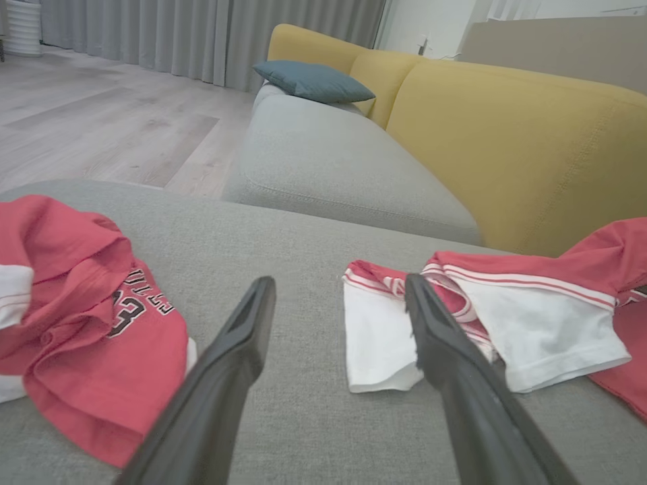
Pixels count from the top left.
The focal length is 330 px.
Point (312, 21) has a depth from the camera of 3204 mm.
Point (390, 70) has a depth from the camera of 1690 mm.
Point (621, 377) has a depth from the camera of 274 mm.
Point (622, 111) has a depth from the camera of 564 mm.
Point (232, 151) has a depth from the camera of 1757 mm.
